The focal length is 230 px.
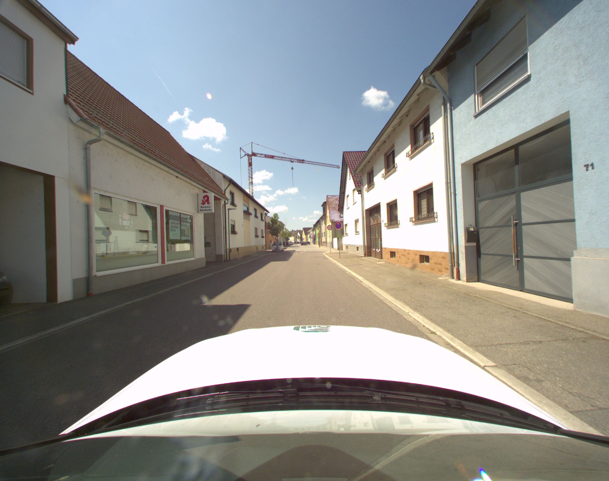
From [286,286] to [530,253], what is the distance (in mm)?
6467

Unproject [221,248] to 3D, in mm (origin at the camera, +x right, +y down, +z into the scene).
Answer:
(-7111, 750, 18544)

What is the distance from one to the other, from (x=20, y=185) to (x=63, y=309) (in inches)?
142

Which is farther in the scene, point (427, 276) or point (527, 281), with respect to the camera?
point (427, 276)

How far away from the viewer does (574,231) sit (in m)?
4.14

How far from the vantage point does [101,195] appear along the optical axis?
765cm

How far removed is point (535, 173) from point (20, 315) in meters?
13.9

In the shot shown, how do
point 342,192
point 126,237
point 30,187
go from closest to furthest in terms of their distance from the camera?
point 30,187 < point 126,237 < point 342,192

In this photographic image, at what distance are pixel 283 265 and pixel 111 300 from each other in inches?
362

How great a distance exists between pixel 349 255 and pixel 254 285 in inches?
551

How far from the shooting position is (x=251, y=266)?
49.4 feet

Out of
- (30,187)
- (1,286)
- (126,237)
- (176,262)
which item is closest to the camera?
(1,286)

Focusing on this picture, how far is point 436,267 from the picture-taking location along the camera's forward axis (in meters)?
8.47

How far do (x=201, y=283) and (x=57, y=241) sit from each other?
4261mm

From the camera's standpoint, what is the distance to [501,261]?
6.00 metres

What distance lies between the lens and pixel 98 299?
259 inches

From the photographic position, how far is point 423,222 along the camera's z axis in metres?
9.18

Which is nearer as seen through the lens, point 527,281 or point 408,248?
point 527,281

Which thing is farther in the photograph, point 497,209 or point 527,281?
point 497,209

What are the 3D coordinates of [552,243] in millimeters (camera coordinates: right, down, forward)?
(5088, 82, 4753)

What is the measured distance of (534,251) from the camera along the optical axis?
202 inches

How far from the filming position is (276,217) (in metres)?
32.8

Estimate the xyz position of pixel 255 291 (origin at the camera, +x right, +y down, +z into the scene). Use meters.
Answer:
(-1.64, 1.59, 7.00)
